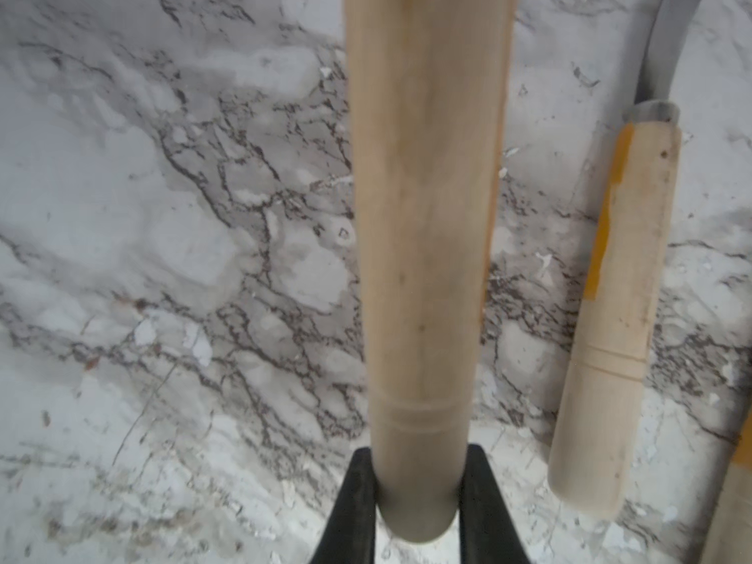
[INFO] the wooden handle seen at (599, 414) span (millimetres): 128
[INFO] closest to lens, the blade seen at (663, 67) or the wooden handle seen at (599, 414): wooden handle
